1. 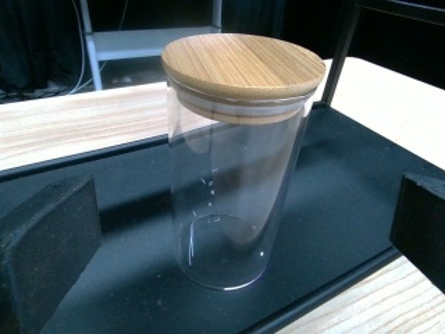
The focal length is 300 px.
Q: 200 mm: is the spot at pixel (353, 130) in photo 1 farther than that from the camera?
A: Yes
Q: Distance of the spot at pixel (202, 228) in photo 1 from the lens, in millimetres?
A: 153 mm or so.
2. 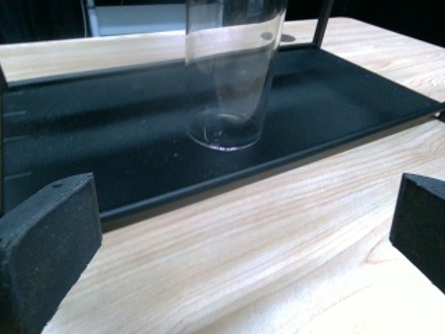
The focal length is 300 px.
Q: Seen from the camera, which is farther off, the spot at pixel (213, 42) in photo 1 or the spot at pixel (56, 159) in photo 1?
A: The spot at pixel (56, 159) in photo 1 is further away.
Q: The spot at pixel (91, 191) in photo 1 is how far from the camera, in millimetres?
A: 87 mm.
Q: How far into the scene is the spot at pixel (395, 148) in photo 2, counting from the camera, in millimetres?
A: Close to 273 mm.
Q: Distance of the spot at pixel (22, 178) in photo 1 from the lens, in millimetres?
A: Roughly 237 mm.
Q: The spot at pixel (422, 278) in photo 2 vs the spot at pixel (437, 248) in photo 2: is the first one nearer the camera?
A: No
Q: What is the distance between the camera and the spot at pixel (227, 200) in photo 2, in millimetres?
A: The spot at pixel (227, 200) in photo 2 sits about 206 mm away.
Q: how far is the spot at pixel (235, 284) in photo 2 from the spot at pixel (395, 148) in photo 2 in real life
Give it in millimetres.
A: Roughly 204 mm.
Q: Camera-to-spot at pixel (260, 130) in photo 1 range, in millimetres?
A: Roughly 116 mm from the viewpoint.
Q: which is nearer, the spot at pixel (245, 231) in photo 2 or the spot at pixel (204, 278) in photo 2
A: The spot at pixel (204, 278) in photo 2, I think.
